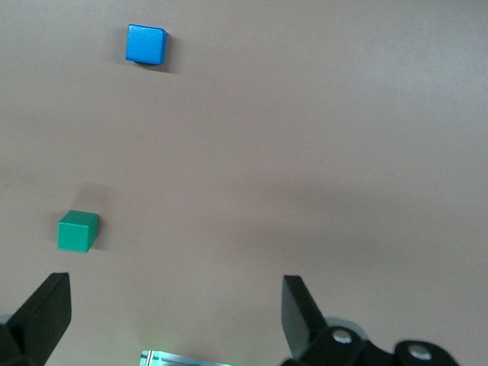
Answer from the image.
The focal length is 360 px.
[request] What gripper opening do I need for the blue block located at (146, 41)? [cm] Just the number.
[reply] 5.4
